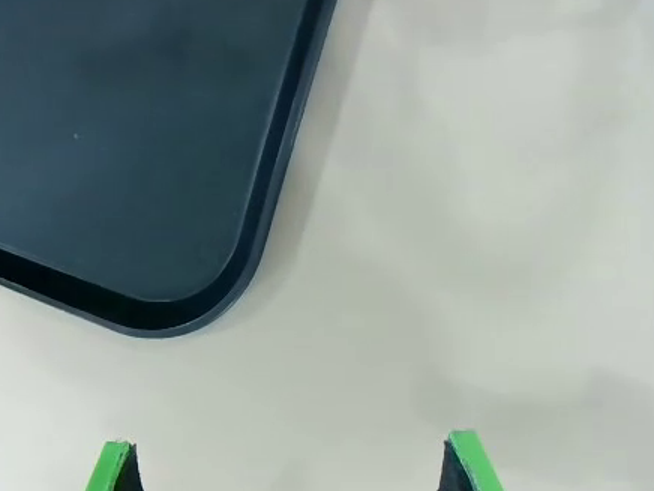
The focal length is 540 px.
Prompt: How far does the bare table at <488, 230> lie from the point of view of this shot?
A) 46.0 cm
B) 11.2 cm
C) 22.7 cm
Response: C

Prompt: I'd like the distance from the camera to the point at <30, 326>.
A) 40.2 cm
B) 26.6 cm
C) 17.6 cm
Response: B

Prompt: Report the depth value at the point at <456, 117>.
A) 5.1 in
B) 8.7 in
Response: B

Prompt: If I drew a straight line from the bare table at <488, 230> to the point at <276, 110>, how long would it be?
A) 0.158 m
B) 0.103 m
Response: B

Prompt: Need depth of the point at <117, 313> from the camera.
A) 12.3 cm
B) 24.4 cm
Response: B

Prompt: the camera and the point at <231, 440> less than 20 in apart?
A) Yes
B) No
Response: A

